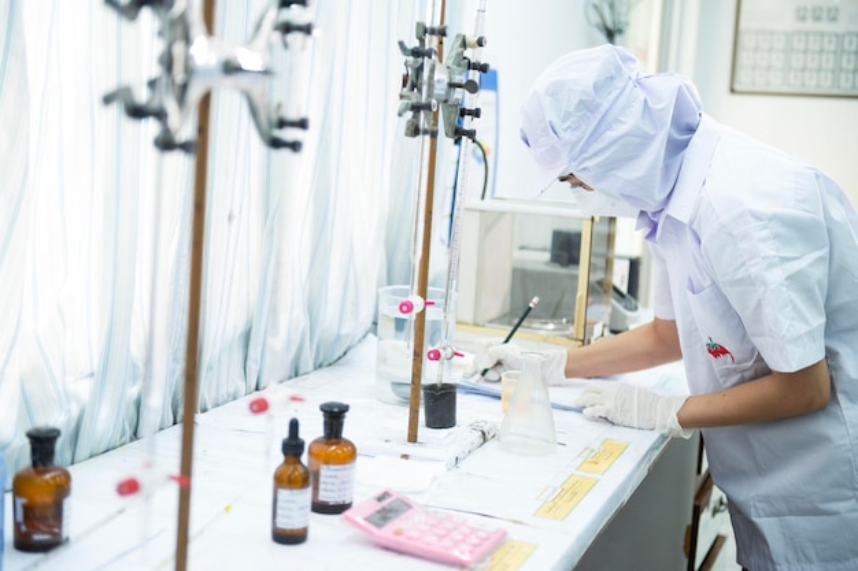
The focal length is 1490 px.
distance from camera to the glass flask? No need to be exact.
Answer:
About 7 ft from the camera.
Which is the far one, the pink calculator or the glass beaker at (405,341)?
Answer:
The glass beaker sits farther back.
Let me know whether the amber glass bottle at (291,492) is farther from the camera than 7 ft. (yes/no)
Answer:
No.
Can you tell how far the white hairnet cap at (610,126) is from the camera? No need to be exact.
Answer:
Maybe 7 ft.
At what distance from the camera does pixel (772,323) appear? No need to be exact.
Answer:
The camera is 6 ft from pixel (772,323).
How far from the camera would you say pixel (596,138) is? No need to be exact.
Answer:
The camera is 7 ft from pixel (596,138).
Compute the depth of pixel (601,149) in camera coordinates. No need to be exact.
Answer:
7 ft or so.
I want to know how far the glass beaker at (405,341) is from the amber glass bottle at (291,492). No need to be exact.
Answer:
Just about 2 ft.
